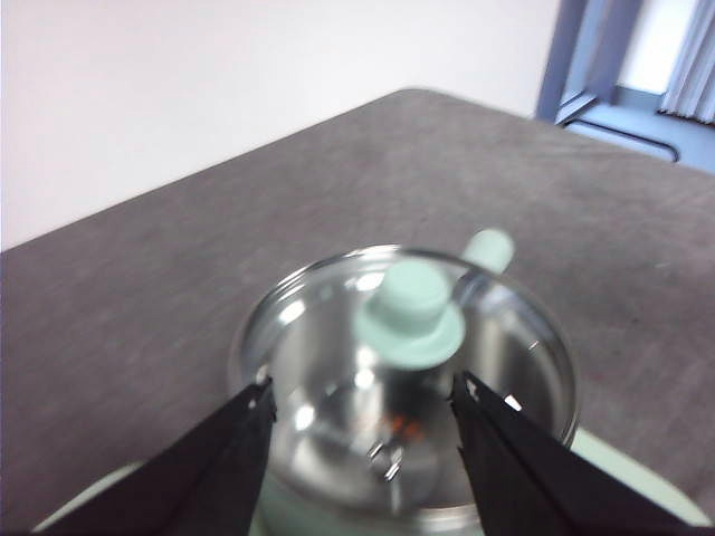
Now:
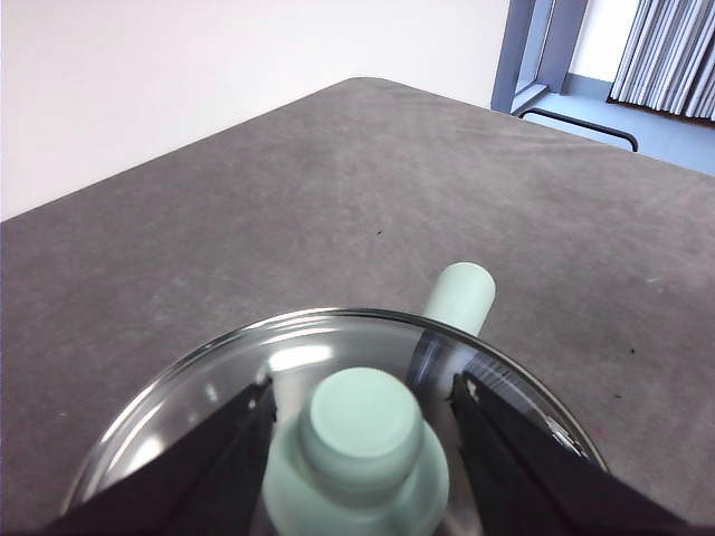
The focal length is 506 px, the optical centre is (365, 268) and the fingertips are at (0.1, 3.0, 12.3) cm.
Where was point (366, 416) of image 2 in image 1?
[416, 284]
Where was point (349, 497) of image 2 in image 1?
[405, 325]
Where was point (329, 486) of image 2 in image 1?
[393, 318]
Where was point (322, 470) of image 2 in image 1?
[390, 308]
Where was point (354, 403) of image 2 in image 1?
[409, 278]
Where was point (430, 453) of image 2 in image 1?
[454, 317]
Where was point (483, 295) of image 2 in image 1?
[503, 253]
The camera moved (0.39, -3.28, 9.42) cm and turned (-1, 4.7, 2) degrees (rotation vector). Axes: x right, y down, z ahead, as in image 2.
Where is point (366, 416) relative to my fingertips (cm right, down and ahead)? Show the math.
In image 1: (416, 284)
Lens distortion: small
Without the rotation = (416, 284) rotated by (1, -4.7, -2) degrees = (375, 274)
Disparity in y = 274 - 416 = -142 px
Pixels from centre = 274 - 268 = 6 px
Depth = (focal length * move down - pixels from centre * move ahead) / disparity = (506 * (-3.28) - 6 * 9.42) / (-142) = (-1659.68 - 56.52) / (-142) = -1716.2 / (-142) = 12.1 cm
Right of the camera = (x - centre x) * depth / focal length = (366 - 365) * 12.1 / 506 = 0.0 cm
Down from the camera = (y - centre y) * depth / focal length = (416 - 268) * 12.1 / 506 = 3.5 cm
Offset = (right, down, depth) - fingertips = (0.0, 3.5, 12.1) - (0.1, 3.0, 12.3) = (-0.1, 0.5, -0.2) cm
Would the fingertips close on that exact spot? yes
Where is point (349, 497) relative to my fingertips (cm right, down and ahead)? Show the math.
In image 1: (405, 325)
Lens distortion: small
Without the rotation = (405, 325) rotated by (1, -4.7, -2) degrees = (365, 315)
Disparity in y = 315 - 497 = -182 px
Pixels from centre = 315 - 268 = 47 px
Depth = (focal length * move down - pixels from centre * move ahead) / disparity = (506 * (-3.28) - 47 * 9.42) / (-182) = (-1659.68 - 442.74) / (-182) = -2102.42 / (-182) = 11.6 cm
Right of the camera = (x - centre x) * depth / focal length = (349 - 365) * 11.6 / 506 = -0.4 cm
Down from the camera = (y - centre y) * depth / focal length = (497 - 268) * 11.6 / 506 = 5.2 cm
Offset = (right, down, depth) - fingertips = (-0.4, 5.2, 11.6) - (0.1, 3.0, 12.3) = (-0.5, 2.2, -0.7) cm
Would the fingertips close on that exact spot? maybe
